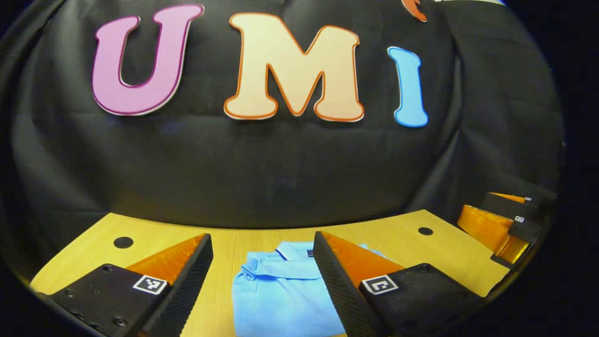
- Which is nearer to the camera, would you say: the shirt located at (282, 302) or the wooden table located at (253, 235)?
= shirt
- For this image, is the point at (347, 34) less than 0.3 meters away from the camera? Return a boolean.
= False
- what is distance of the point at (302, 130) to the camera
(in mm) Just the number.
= 426
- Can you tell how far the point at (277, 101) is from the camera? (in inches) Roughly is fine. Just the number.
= 15
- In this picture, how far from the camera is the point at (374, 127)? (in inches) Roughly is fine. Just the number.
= 19
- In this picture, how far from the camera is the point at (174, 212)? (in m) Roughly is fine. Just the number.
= 0.41
